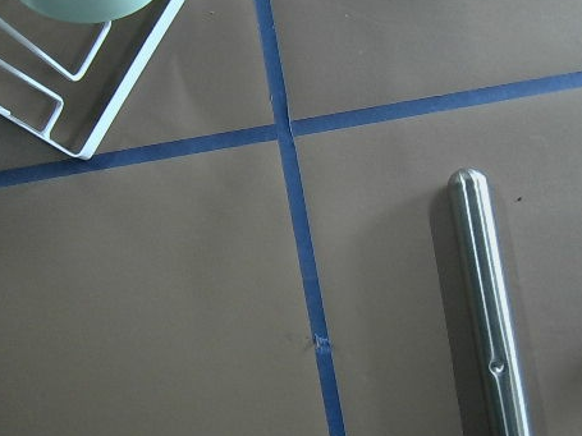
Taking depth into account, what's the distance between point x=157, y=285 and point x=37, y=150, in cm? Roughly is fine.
11 centimeters.
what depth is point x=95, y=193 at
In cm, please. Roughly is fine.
38 centimeters.
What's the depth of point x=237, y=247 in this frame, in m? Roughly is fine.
0.37 meters.
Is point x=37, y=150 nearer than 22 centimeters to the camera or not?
No.
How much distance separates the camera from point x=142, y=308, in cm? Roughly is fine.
37 centimeters.
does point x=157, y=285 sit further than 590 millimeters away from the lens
No.
